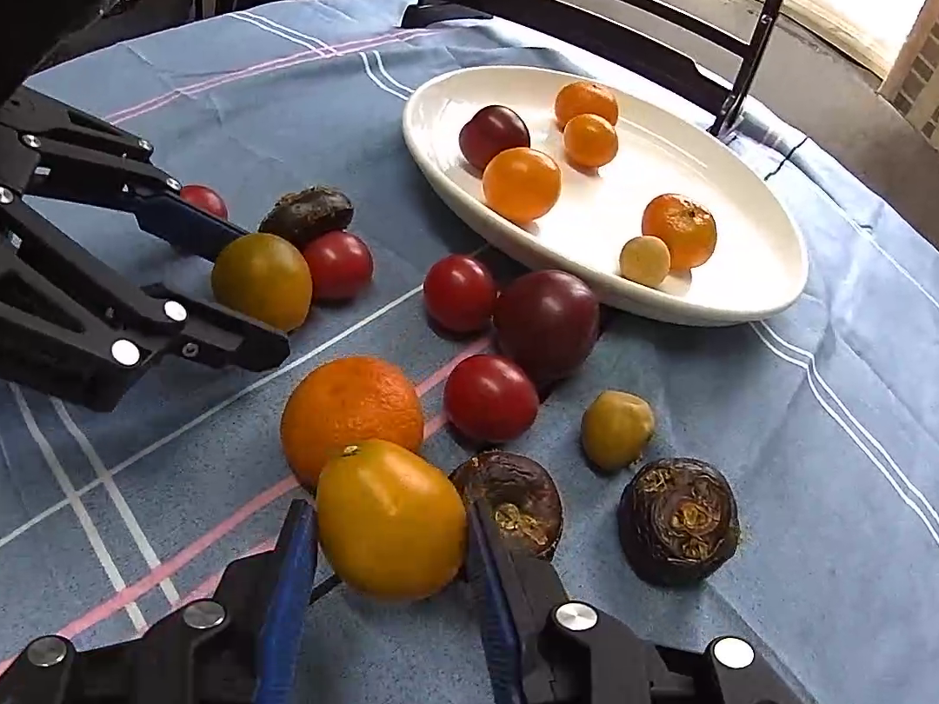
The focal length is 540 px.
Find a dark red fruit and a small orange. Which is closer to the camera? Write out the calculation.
Dark red fruit: pixel (545, 311), depth ≈ 18.5 cm
Small orange: pixel (685, 225), depth ≈ 23.3 cm
Comparison: 18.5 < 23.3
Closer to the camera: dark red fruit
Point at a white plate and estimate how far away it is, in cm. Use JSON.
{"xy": [753, 275], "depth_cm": 25.3}
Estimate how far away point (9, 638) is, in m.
0.118
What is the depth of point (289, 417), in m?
0.159
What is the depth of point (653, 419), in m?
0.178
